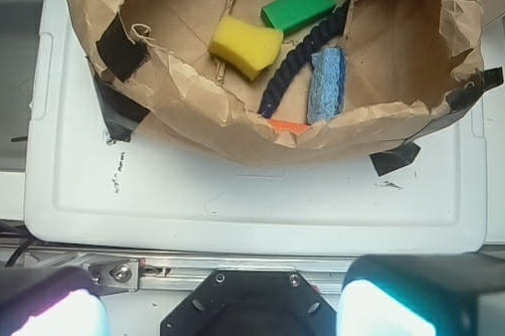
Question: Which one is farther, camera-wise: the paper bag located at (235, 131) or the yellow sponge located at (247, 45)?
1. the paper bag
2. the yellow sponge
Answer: 2.

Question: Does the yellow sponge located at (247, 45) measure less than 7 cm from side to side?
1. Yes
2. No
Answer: 1.

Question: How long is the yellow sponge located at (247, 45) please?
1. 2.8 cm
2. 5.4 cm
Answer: 2.

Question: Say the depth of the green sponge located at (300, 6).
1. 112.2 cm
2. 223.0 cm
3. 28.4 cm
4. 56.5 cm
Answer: 3.

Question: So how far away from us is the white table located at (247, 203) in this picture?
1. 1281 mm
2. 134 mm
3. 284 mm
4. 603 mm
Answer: 3.

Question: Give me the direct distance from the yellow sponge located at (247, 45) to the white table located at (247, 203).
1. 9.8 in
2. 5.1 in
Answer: 2.

